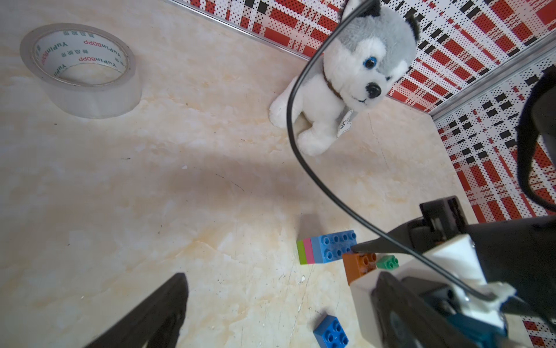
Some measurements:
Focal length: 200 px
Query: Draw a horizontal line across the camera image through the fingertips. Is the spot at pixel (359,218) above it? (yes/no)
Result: Yes.
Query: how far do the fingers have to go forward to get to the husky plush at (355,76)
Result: 215 millimetres.
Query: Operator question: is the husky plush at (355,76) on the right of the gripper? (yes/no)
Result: Yes.
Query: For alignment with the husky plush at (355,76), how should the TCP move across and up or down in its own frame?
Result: Right: 96 millimetres, up: 77 millimetres.
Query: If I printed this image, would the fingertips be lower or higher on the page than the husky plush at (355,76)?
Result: Lower.
